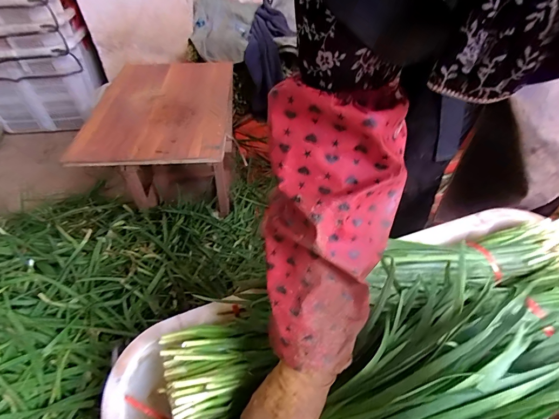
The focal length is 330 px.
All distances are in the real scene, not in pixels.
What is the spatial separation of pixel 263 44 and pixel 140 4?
0.452m

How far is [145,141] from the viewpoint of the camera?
0.794 meters

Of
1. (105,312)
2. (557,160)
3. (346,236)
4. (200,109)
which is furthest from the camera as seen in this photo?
(200,109)

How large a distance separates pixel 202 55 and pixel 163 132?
1.427 ft

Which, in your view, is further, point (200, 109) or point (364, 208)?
point (200, 109)

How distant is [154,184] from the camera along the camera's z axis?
105.8 centimetres

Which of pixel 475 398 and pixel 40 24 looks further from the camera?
pixel 40 24

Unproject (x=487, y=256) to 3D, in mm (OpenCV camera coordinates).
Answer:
(288, 66, 467)

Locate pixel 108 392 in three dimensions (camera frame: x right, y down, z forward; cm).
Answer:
(-19.6, 20.9, 36.7)

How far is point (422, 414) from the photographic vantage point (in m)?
0.303

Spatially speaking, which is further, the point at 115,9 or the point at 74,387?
the point at 115,9

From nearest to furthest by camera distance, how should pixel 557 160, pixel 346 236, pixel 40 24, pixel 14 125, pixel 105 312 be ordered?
1. pixel 346 236
2. pixel 557 160
3. pixel 105 312
4. pixel 40 24
5. pixel 14 125

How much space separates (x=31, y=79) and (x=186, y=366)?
3.972 feet

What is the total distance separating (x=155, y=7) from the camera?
3.730 ft

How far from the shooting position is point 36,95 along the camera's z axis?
1.139m

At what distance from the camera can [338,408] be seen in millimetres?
308

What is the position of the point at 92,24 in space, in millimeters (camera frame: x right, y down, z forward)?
(-630, -624, 1079)

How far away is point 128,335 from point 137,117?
1.898ft

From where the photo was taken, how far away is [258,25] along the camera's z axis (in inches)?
45.20

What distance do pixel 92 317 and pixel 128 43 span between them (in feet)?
3.378

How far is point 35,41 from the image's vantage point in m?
1.002

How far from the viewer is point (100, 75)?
4.218 ft

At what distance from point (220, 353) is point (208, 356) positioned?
1.5 centimetres
